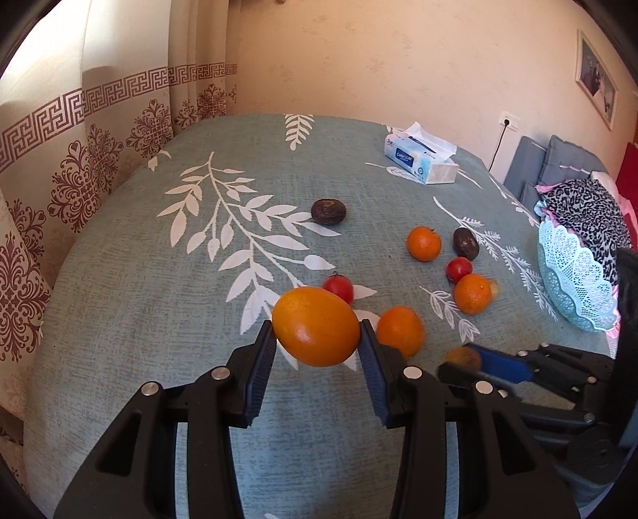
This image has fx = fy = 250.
The big orange at (316, 325) is at a depth of 0.104 m.
Of the table at (140, 300) and the tissue box at (421, 160), the shallower in depth is the table.
The distance between the lens and the surface at (346, 337) is 0.107 m.
Out of the surface at (491, 302) and the surface at (331, 406), the one further from the camera is the surface at (491, 302).
Seen from the camera, the surface at (294, 237) lies at a depth of 0.250 m.
The surface at (194, 362) appears at a camera distance of 0.148 m.
